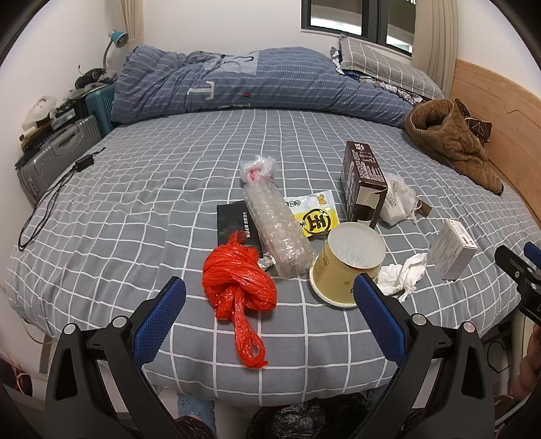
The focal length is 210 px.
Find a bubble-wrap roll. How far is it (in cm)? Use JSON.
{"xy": [276, 223], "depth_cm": 24.8}
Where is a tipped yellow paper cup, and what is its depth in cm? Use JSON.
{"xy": [345, 267], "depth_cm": 18.3}
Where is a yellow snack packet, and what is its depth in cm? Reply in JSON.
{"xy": [316, 218], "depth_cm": 29.9}
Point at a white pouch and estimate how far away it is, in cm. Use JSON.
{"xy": [397, 199], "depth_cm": 31.7}
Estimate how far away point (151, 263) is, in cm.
25.1
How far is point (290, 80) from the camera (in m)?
0.72
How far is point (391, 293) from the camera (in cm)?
20.9
